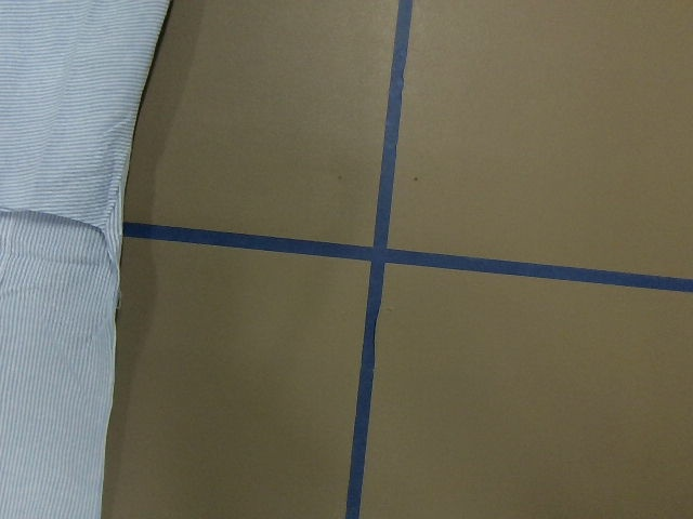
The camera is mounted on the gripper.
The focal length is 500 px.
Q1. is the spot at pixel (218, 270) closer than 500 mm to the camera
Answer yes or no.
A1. yes

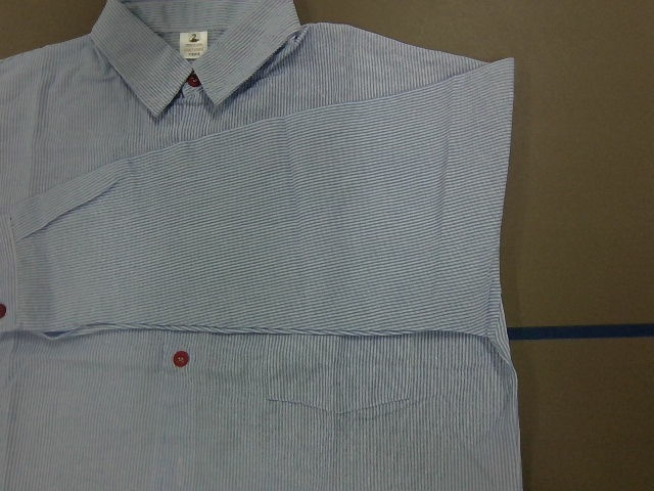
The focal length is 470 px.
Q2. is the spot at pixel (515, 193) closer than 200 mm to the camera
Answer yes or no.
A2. no

